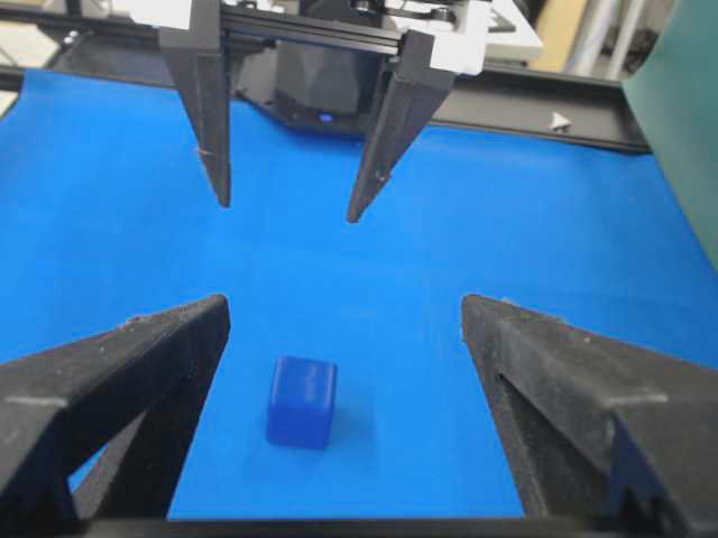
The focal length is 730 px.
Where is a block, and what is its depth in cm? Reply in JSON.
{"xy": [301, 402], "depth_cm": 42.2}
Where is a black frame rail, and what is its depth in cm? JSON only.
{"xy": [516, 110], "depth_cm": 82.4}
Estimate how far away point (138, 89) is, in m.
0.74
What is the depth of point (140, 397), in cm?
11.2
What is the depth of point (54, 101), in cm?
69.9
